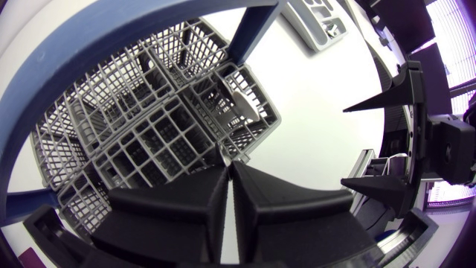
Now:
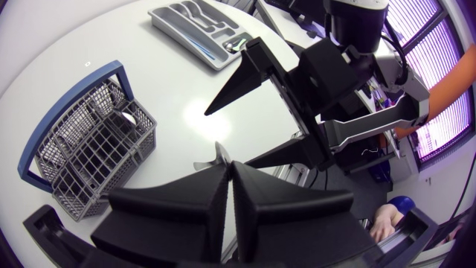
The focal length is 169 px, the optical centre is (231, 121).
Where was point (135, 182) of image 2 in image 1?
hidden
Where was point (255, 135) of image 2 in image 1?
[338, 143]
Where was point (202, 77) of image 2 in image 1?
[298, 54]
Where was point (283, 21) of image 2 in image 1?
[361, 17]
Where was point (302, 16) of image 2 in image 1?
[377, 18]
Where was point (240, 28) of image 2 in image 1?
[334, 12]
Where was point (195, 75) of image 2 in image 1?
[291, 49]
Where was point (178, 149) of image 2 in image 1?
[262, 143]
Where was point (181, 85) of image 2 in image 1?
[275, 56]
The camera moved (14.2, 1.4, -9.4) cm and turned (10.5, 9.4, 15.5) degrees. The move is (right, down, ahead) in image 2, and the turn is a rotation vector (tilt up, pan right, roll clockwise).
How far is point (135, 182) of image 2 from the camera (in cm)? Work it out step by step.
Match in image 1: hidden, so can't triangulate
Estimated depth ≈ 29.4 cm
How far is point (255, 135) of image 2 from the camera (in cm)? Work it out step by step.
Match in image 1: (338, 143)
Lens distortion: too large to triangulate
Estimated depth ≈ 46.1 cm
